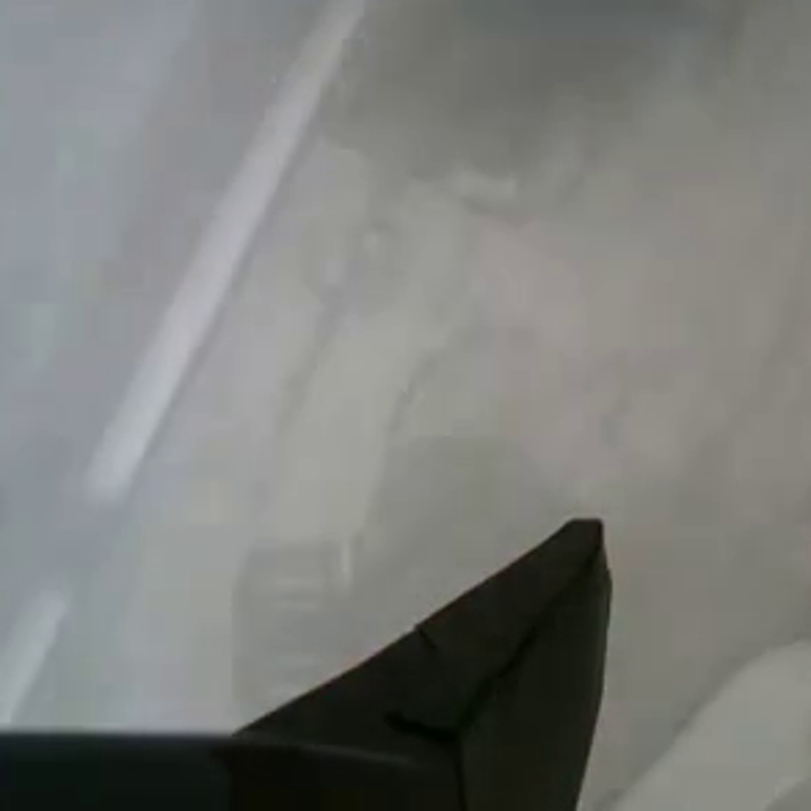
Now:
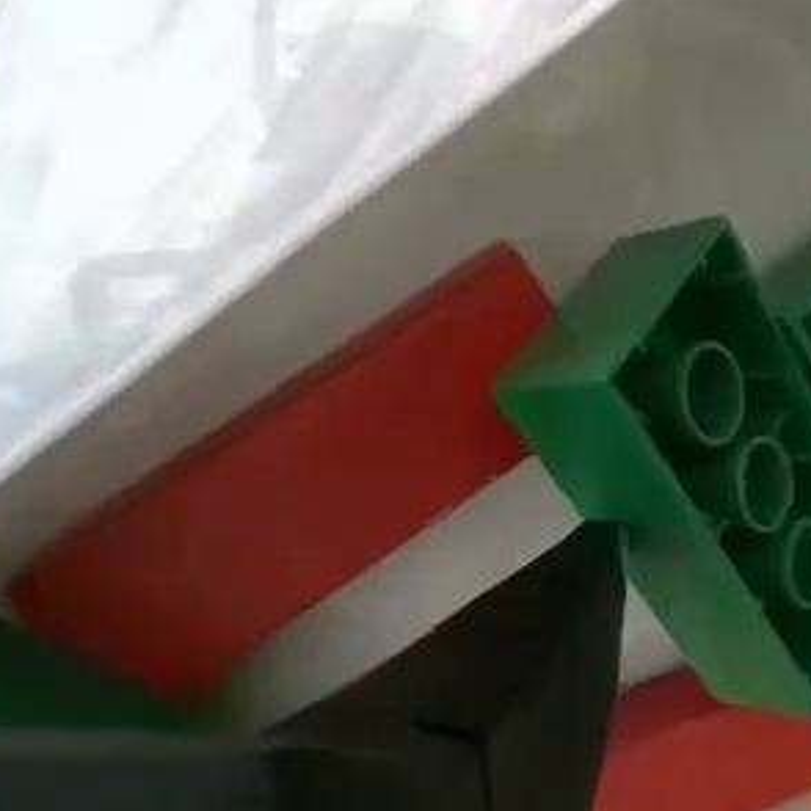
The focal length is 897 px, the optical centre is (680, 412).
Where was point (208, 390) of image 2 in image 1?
out of view
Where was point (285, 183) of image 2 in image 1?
out of view
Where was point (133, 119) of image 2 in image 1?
hidden
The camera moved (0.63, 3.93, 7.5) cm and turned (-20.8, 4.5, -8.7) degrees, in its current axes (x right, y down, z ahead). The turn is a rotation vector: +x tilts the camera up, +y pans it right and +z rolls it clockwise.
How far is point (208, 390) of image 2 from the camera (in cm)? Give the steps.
In image 1: out of view, so can't triangulate
Estimated depth ≈ 12.5 cm
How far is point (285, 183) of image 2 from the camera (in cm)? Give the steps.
In image 1: out of view, so can't triangulate
Estimated depth ≈ 12.2 cm
